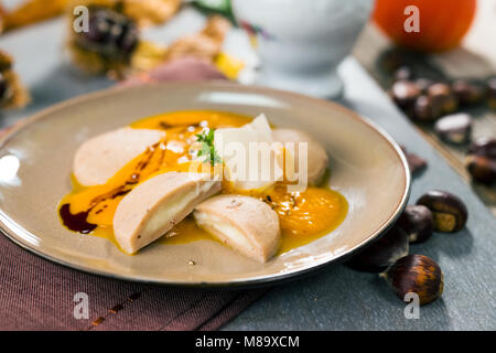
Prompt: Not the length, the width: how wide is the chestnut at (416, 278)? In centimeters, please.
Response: ~3.1 centimeters

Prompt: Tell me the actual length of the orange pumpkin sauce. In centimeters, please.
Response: ~15.5 centimeters

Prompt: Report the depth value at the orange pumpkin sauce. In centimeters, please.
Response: ~45.2 centimeters

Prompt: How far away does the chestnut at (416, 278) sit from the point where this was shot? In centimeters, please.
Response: ~38.9 centimeters

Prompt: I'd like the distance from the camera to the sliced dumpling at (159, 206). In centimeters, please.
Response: ~39.8 centimeters

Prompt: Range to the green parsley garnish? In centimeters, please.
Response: ~42.7 centimeters

